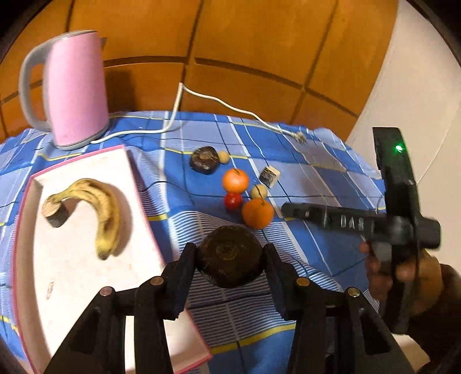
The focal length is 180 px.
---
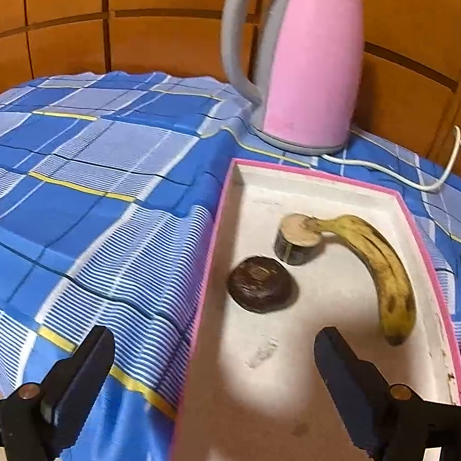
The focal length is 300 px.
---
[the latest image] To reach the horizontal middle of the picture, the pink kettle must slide left.
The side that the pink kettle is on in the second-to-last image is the left.
